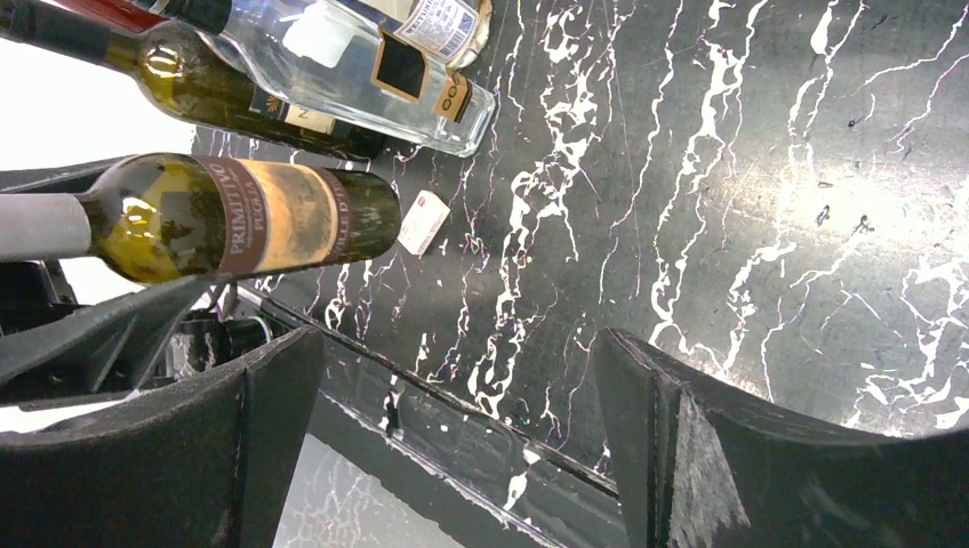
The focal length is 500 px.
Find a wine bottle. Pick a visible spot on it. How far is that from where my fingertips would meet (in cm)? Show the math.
Where the fingertips would meet: at (459, 337), depth ≈ 14.9 cm
Wine bottle: at (179, 214), depth ≈ 23.8 cm
Forward = object depth − fingertip depth = 23.8 − 14.9 = 8.9 cm
Right of the fingertips ≈ -14.0 cm
Down from the fingertips ≈ -4.9 cm
Straight-line distance = √(forward² + right² + down²) = √(8.9² + (-14.0)² + (-4.9)²) = 17.3 cm
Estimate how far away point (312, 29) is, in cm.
29.1
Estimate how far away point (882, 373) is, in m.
0.293
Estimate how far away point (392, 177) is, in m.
0.507
